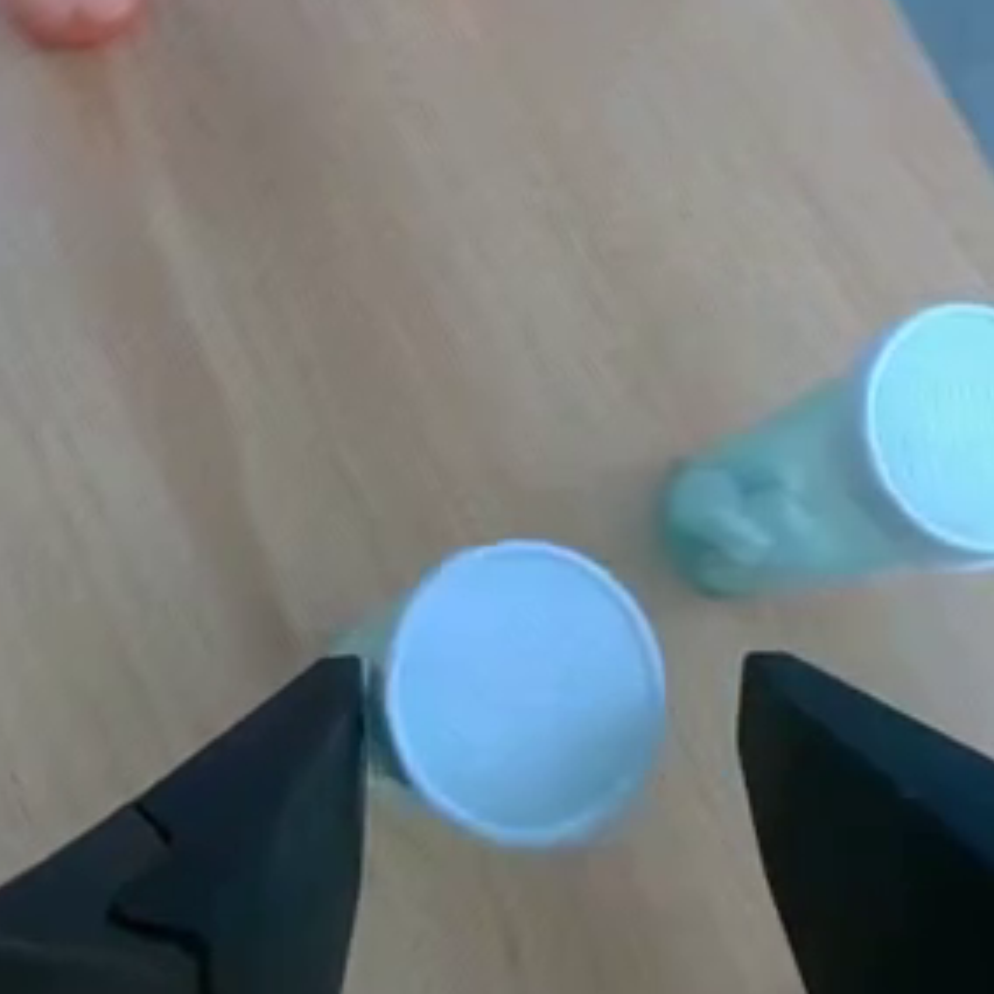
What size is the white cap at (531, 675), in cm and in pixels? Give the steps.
Physical size ≈ 2.6 cm
Opposite edges: (459, 821), (589, 561)
Apparent size = √((589 − 459)² + (821 − 561)²) = 291 px
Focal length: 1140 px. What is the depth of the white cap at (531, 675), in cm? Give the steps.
Distance from the camera = focal length × physical size ÷ apparent size = 1140 × 2.6 ÷ 291 = 10.2 cm
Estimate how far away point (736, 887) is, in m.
0.166
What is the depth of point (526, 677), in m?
0.100
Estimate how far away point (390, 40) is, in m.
0.177
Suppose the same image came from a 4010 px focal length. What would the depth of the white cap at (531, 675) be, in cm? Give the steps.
Distance from the camera = focal length × physical size ÷ apparent size = 4010 × 2.6 ÷ 291 = 35.8 cm
